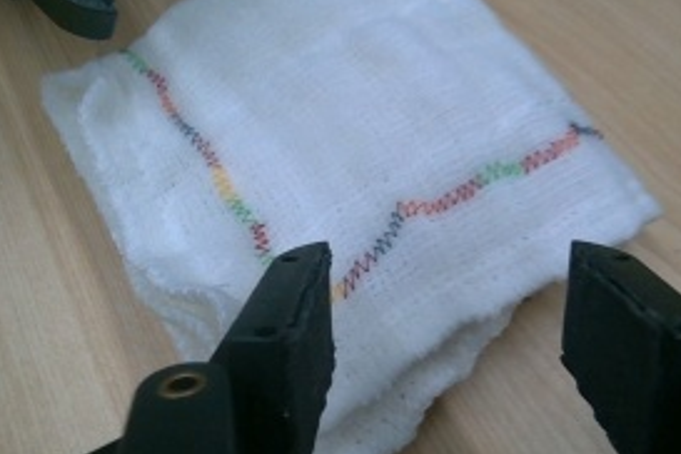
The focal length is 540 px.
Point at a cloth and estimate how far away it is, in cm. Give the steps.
Location: (328, 108)
Endpoints: (159, 316), (503, 30)
Apparent size = sqrt((503 - 159)**2 + (316 - 30)**2) = 447 px
True size ~ 12.3 cm
Depth = focal length * true size / apparent size = 540 * 12.3 / 447 = 14.9 cm
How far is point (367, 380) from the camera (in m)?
0.120
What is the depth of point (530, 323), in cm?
15.1
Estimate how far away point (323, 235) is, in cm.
13.5
